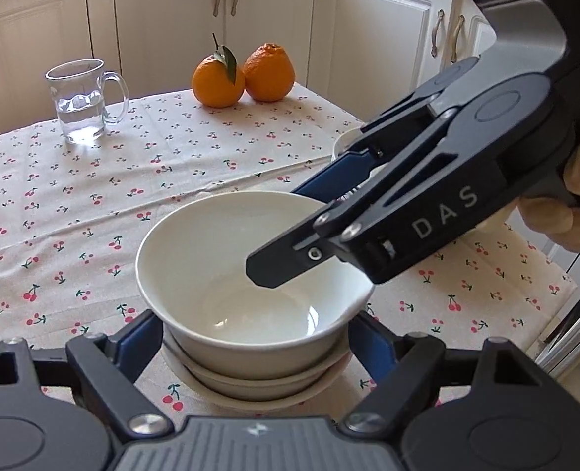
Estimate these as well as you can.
Q1. Tell me how far into the scene pixel <518, 126> sits, measured from the camera. Give it in mm. Roughly is fine.
A1. 82

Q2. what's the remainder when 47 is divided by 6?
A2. The remainder is 5, since 6 times 7 is 42.

Q3. Work out how far the white bowl at <211, 259> is from pixel <518, 126>. Give it in mm. Roughly is fine.
A3. 153

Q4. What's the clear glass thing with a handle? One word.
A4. Mug

Q5. Tell me the distance from the viewpoint to the white bowl at <211, 259>. Give it in mm. Roughly is fine.
A5. 189

Q6. What's the length of the vector from pixel <37, 66> to pixel <303, 53>, in mm? Roughly is fine.
A6. 1001

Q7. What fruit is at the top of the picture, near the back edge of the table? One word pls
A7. Oranges

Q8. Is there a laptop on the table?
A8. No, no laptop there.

